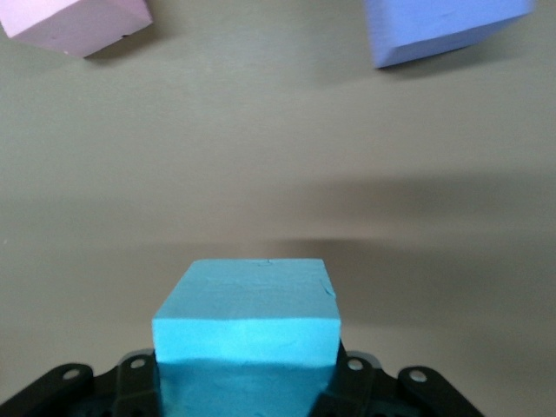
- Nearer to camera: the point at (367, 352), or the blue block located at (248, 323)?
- the blue block located at (248, 323)
